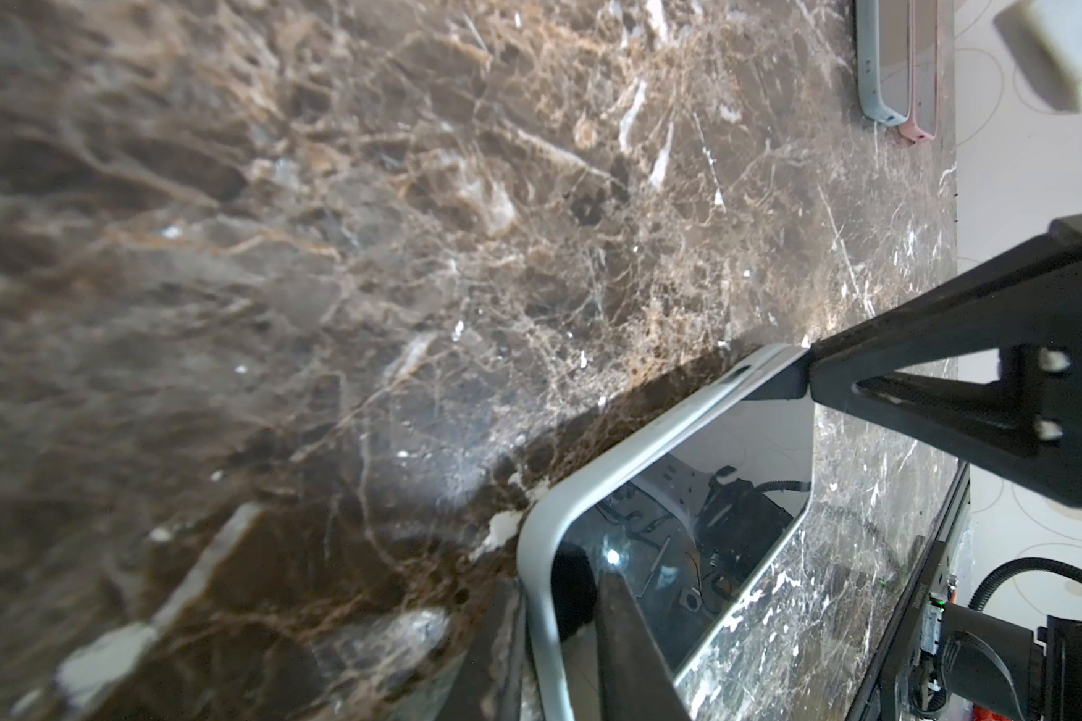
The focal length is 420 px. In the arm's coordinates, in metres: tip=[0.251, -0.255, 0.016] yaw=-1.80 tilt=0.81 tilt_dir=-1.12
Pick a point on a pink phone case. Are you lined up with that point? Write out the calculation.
Pink phone case: pixel (908, 128)
Spot straight below the gripper: (556, 605)
Error right in the picture ≈ 0.321 m
Error up in the picture ≈ 0.208 m
Picture right, in the arm's axes = (cos(yaw), sin(yaw)) = (cos(-1.80), sin(-1.80)) = (-0.227, -0.974)
Picture up, in the arm's axes = (-sin(yaw), cos(yaw)) = (0.974, -0.227)
Move = error right · picture right + error up · picture up = 0.321 · (-0.227, -0.974) + 0.208 · (0.974, -0.227) = (0.130, -0.360) m
Target = tip + move = (0.251, -0.255) + (0.130, -0.360) = (0.381, -0.615) m
Length of the move = √(0.130² + (-0.360)²) = 0.383 m
Lined up (within 0.02 m)? 0.383 ≥ 0.02, so no
